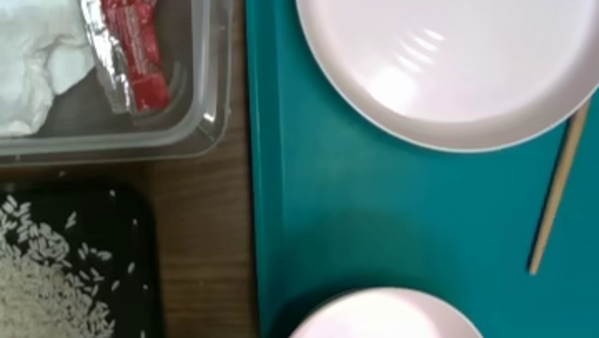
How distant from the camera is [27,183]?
29.6cm

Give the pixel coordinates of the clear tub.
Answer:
(205,115)

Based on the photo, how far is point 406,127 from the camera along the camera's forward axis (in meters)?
0.302

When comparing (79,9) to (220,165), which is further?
(220,165)

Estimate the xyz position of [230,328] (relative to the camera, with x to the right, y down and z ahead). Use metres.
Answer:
(-0.040, 0.093, 0.309)

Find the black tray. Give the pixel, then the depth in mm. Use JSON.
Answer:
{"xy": [138, 215], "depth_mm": 301}

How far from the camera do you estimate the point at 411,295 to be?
276 mm

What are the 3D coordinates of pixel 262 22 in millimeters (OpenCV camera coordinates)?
(-21, -79, 298)

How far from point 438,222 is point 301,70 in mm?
117

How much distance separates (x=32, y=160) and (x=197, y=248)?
0.333ft

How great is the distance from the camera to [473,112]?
1.015 ft

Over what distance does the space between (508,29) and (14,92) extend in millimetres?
268

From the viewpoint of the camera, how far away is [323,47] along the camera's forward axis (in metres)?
0.298

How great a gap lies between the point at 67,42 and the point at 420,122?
0.631 ft

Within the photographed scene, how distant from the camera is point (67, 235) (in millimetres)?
297

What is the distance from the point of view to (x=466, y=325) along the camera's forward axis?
272 millimetres

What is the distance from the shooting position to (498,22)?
0.311m

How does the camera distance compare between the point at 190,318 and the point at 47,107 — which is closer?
the point at 47,107

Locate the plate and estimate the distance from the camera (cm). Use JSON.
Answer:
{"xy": [463, 7], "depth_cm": 31.0}
